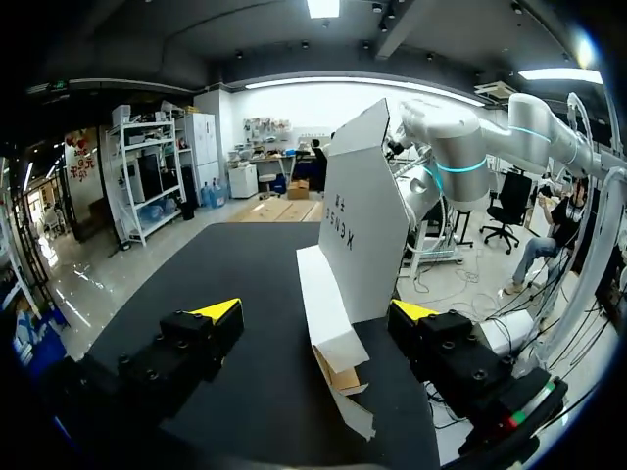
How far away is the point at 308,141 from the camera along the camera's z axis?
4567 millimetres

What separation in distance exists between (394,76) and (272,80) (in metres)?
2.812

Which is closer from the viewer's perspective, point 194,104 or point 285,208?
point 285,208

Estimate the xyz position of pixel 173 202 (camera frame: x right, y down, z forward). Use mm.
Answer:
(-2404, -465, 2911)

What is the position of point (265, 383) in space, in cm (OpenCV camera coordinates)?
(-7.6, 23.7, 24.7)

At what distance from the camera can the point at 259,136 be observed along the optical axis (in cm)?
461.0

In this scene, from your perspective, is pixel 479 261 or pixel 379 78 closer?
pixel 479 261

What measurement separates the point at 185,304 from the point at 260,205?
4.601ft

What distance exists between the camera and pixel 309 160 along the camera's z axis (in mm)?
4161

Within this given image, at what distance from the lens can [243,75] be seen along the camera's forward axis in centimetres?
358.8

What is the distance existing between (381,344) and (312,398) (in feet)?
0.501

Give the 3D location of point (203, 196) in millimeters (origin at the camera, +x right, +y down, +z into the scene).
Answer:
(-2163, -642, 3555)

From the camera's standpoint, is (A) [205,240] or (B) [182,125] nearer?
(A) [205,240]

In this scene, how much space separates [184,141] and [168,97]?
1.641 metres

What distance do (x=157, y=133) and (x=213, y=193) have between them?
5.182ft

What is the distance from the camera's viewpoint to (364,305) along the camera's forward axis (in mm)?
155

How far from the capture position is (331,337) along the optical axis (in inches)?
5.96

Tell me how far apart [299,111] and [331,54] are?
5.322 feet

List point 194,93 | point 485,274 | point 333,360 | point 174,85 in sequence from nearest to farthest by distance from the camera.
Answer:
point 333,360
point 485,274
point 174,85
point 194,93

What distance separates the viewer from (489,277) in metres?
1.440

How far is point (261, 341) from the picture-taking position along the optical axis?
1.063 feet

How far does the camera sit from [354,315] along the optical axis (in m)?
0.165

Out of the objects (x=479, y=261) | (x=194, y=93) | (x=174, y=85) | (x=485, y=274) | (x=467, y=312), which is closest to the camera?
(x=467, y=312)
